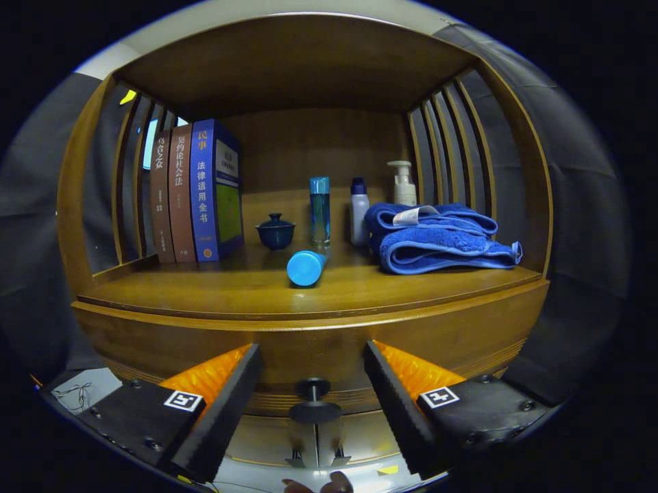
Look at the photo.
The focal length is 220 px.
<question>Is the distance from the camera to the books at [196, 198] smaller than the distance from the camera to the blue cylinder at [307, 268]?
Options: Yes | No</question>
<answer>No</answer>
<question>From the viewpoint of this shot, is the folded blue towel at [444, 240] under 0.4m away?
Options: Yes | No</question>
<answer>Yes</answer>
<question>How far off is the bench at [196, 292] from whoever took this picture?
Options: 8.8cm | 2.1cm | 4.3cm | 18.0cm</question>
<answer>18.0cm</answer>
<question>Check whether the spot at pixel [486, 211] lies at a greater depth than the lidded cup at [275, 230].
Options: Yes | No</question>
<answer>No</answer>
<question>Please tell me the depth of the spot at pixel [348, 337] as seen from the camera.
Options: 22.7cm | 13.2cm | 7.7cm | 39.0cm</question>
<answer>13.2cm</answer>
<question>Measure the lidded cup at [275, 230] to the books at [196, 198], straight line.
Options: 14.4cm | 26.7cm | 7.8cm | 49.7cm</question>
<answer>14.4cm</answer>
